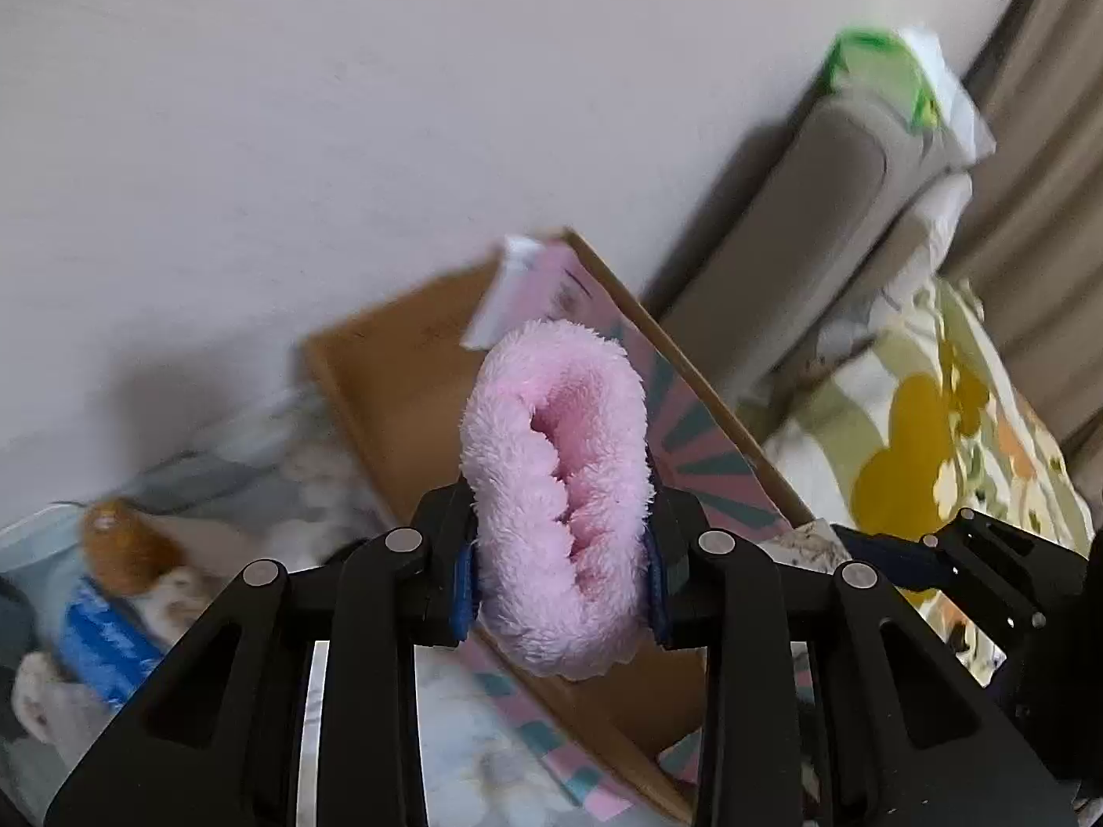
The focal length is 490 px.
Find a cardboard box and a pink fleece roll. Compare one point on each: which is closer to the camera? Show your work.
Cardboard box: pixel (396, 371), depth: about 28.8 cm
Pink fleece roll: pixel (562, 467), depth: about 10.0 cm
Comparison: 10.0 < 28.8
Closer: pink fleece roll
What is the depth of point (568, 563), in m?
0.083
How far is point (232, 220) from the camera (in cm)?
16.1
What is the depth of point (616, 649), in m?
0.077
